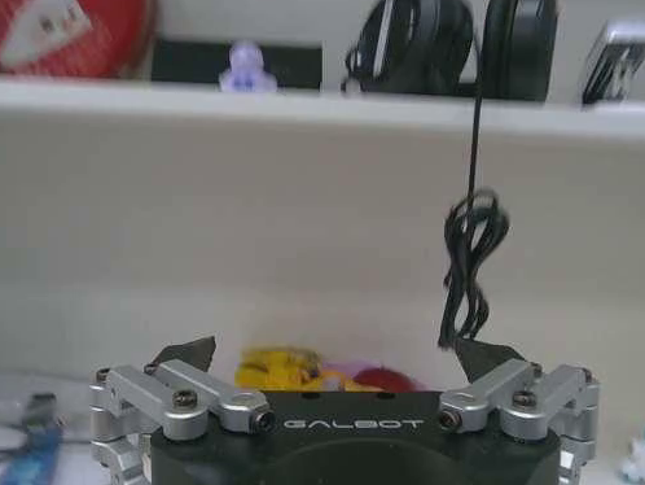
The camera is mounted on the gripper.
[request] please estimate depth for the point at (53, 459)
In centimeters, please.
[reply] 44.5
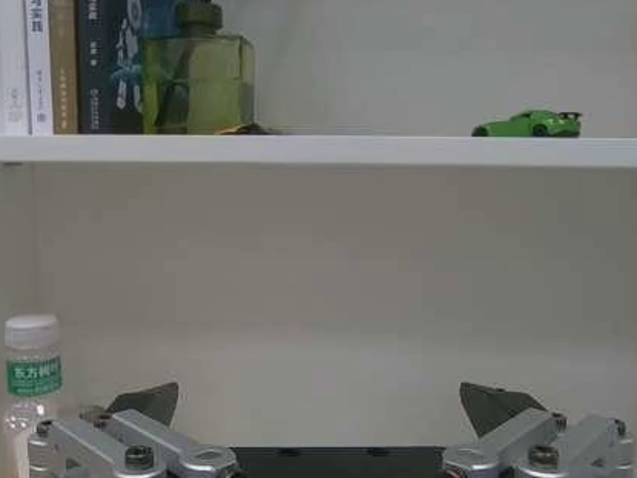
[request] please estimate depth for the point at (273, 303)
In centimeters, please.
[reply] 66.4
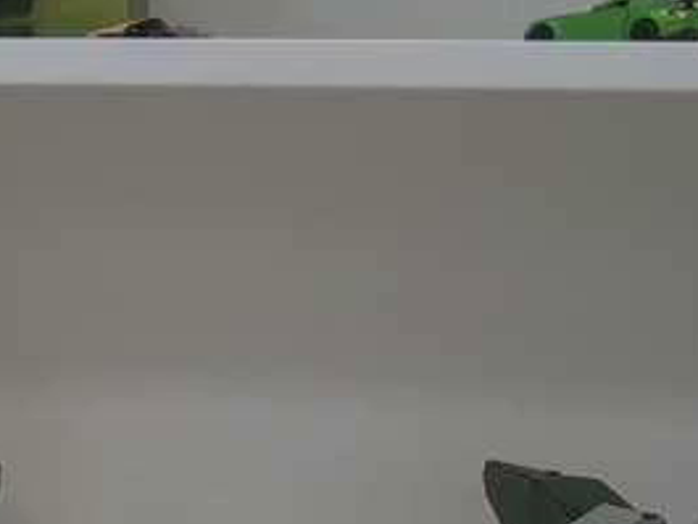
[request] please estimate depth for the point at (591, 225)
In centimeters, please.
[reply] 66.6
